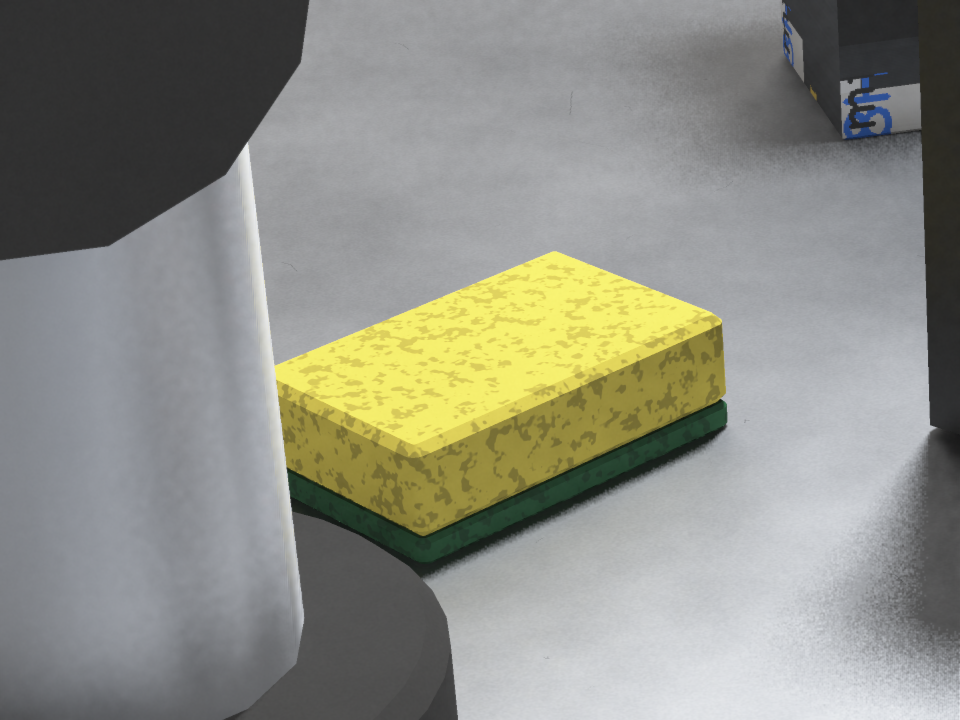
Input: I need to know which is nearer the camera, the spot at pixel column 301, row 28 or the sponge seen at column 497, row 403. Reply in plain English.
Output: Measured from the camera, the closer of the spot at pixel column 301, row 28 and the sponge seen at column 497, row 403 is the spot at pixel column 301, row 28.
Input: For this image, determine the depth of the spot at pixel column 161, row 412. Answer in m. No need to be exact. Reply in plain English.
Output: Seen from the camera, the spot at pixel column 161, row 412 lies at a depth of 0.55 metres.
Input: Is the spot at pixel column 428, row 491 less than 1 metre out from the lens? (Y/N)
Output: Y
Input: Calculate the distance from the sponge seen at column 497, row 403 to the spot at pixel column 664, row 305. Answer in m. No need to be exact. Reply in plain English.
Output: The straight-line distance between the sponge seen at column 497, row 403 and the spot at pixel column 664, row 305 is 0.06 metres.
